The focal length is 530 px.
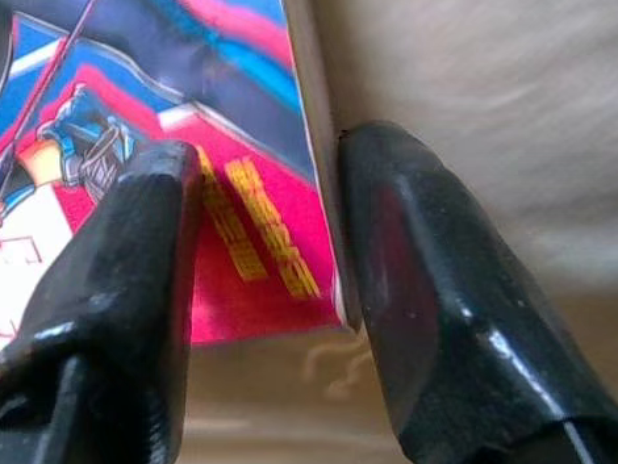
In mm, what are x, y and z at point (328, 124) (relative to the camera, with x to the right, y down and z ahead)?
(3, -20, 100)

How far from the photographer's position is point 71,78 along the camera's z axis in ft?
0.37

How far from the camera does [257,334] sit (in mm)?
110

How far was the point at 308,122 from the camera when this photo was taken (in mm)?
97

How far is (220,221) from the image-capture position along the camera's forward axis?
0.338ft

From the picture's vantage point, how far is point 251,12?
95mm

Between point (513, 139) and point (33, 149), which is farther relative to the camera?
point (33, 149)

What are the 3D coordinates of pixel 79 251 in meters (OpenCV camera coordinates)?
(-0.028, 0.002, 0.062)

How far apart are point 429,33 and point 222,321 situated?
2.72 inches

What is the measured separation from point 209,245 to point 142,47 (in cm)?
4.3

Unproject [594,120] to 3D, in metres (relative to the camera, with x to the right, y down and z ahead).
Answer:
(0.050, -0.020, 0.095)

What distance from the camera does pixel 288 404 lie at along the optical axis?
0.11 m

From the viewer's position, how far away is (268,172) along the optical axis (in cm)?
9.9

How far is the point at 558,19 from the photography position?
3.61 inches

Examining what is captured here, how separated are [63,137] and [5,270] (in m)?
0.04

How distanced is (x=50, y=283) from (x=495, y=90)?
0.264 feet

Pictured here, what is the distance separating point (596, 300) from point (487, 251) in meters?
0.06

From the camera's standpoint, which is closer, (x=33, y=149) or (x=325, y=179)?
(x=325, y=179)

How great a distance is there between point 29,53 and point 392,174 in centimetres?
9.0

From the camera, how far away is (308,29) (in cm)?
9.5
